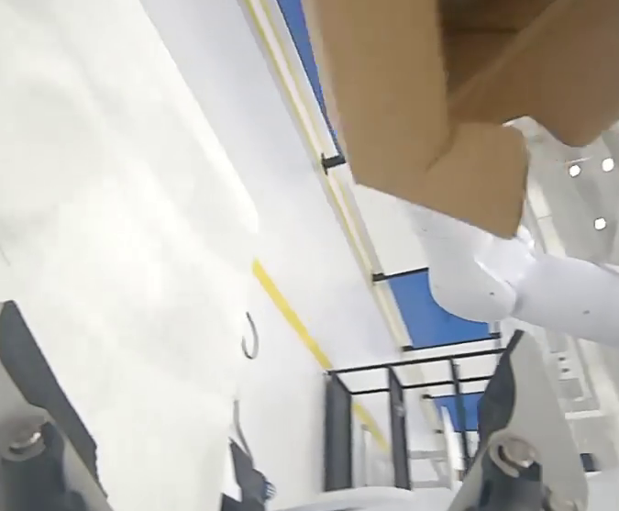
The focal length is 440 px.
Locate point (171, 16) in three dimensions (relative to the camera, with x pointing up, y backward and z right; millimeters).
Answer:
(989, -1895, -576)

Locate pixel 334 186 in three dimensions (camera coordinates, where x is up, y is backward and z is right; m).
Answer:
(0.567, -3.797, 0.203)

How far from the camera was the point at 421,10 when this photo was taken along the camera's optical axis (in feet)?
0.28

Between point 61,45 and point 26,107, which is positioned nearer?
point 26,107

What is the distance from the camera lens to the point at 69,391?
0.28 m

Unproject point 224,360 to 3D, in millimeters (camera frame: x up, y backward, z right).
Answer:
(-119, -487, -97)

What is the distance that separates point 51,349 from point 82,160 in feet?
0.51

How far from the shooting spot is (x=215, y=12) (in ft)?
7.64

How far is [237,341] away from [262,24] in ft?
9.26

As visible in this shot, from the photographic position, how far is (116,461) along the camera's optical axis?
29.9cm

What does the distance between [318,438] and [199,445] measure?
2.04m

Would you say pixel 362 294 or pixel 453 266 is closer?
pixel 453 266

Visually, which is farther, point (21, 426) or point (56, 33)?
point (56, 33)

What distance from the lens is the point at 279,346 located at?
6.879ft

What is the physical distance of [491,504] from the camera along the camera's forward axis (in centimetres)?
6.8

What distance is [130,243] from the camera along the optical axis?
1.238ft

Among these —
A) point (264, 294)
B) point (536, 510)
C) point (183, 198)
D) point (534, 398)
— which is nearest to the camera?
point (536, 510)

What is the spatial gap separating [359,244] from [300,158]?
1.20 metres

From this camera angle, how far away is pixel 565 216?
18.084 ft

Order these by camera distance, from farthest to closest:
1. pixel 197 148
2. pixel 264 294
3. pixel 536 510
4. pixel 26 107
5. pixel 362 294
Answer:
pixel 362 294 > pixel 264 294 > pixel 197 148 > pixel 26 107 > pixel 536 510

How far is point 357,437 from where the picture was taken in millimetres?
2782

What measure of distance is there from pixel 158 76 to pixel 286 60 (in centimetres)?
288.7
